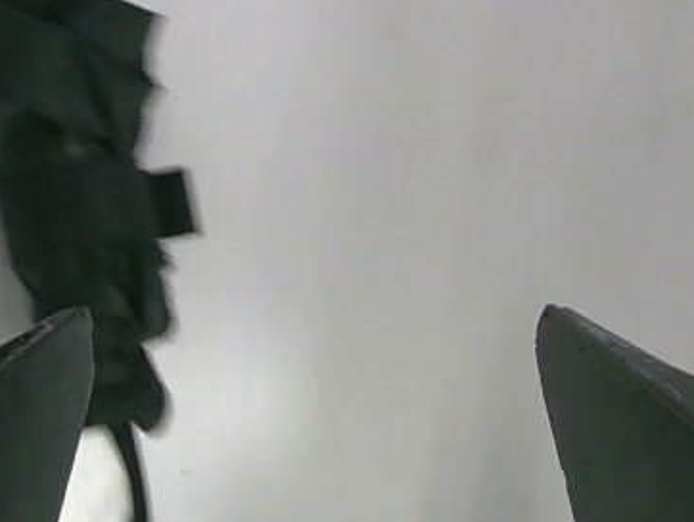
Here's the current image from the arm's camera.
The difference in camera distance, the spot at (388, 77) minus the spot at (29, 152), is 18.2 cm.
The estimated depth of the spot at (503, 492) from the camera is 53.5 cm.
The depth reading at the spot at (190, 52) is 33.4 cm.
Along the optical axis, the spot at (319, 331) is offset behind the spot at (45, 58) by 17.2 cm.
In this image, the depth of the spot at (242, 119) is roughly 35.7 cm.
